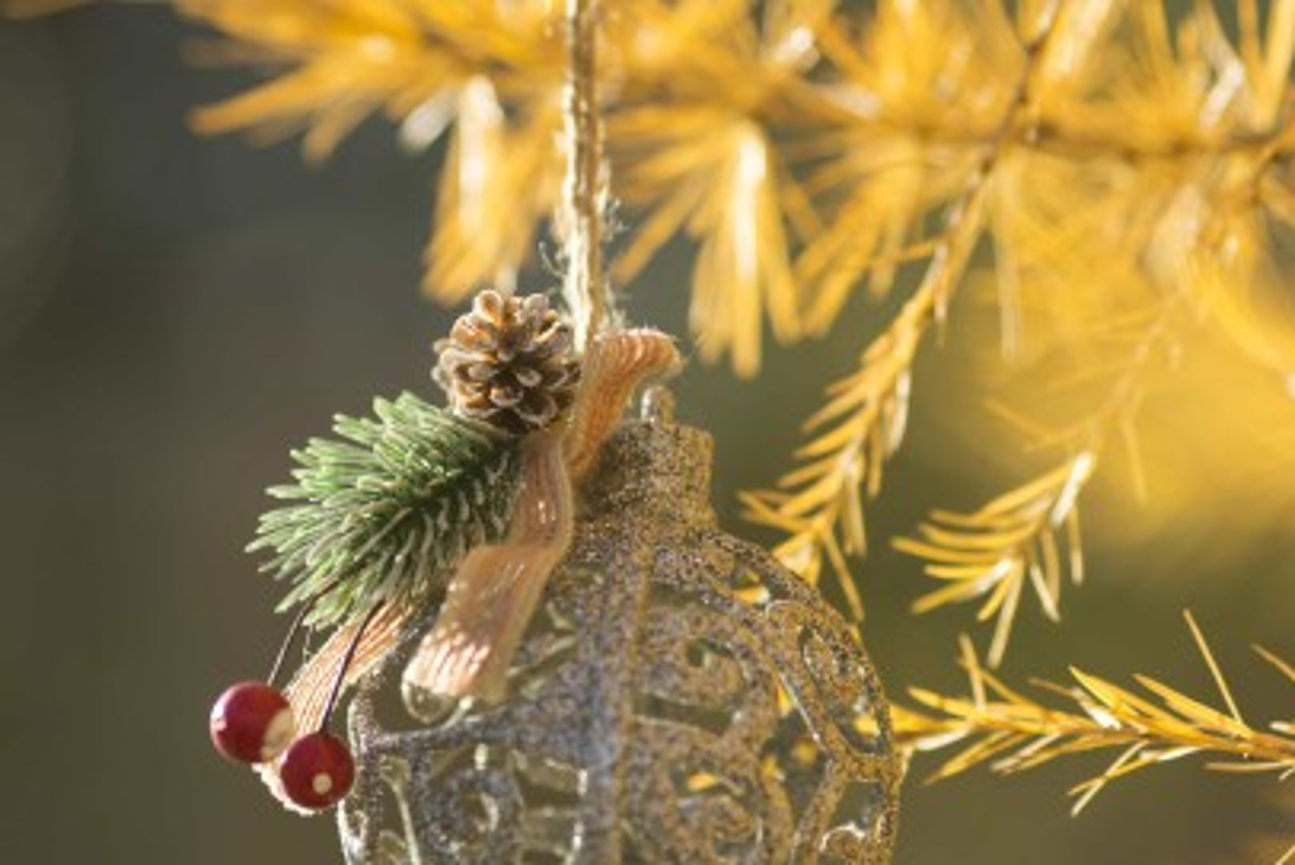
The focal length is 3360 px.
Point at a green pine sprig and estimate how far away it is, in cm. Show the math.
Location: (387, 509)
Edge pixels: (275, 576), (511, 435)
Size in pixels = sqrt((511 - 275)**2 + (576 - 435)**2) = 275 px
Physical size ~ 4.0 cm
Distance from the camera = focal length * physical size / size in pixels = 3360 * 4.0 / 275 = 48.9 cm
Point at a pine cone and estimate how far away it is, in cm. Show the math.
Location: (508, 362)
Edge pixels: (454, 330), (572, 400)
Size in pixels = sqrt((572 - 454)**2 + (400 - 330)**2) = 137 px
Physical size ~ 2.0 cm
Distance from the camera = focal length * physical size / size in pixels = 3360 * 2.0 / 137 = 49.1 cm
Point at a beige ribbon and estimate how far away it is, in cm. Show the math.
Location: (534, 528)
Edge pixels: (438, 697), (642, 330)
Size in pixels = sqrt((642 - 438)**2 + (697 - 330)**2) = 420 px
Physical size ~ 5.8 cm
Distance from the camera = focal length * physical size / size in pixels = 3360 * 5.8 / 420 = 46.4 cm
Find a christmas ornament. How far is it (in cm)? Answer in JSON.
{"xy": [636, 789], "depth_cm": 46.5}
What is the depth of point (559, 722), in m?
0.47
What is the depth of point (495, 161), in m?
0.56
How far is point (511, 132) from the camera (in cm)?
56.9
